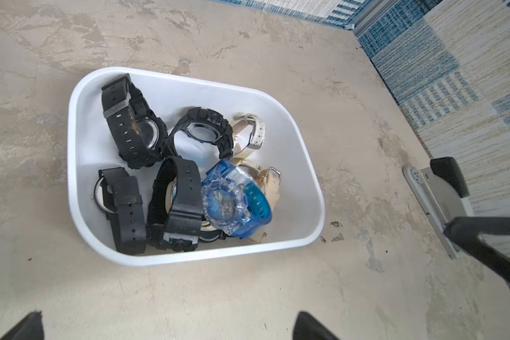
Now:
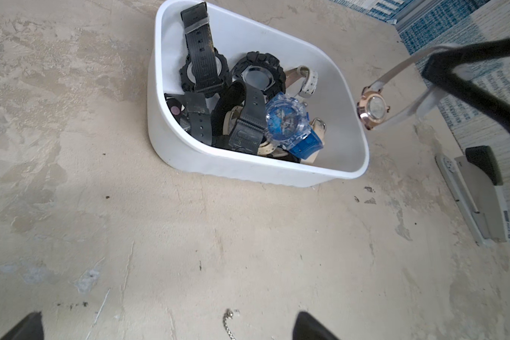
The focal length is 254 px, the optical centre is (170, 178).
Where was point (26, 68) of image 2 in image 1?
out of view
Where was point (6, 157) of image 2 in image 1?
out of view
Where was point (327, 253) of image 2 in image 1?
[294, 313]
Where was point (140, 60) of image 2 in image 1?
hidden
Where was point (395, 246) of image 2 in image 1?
[366, 283]
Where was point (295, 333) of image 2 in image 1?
on the gripper
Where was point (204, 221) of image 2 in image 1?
[152, 313]
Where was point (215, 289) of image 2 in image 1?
out of view
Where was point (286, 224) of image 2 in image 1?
[247, 290]
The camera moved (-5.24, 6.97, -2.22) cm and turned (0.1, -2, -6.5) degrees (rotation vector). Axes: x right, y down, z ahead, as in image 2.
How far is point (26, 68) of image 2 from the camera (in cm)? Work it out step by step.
Same point in image 1: out of view, so can't triangulate
Depth by eye ≈ 23.3 cm
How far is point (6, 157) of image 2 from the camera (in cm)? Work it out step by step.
Same point in image 1: out of view, so can't triangulate
Depth by eye ≈ 20.1 cm
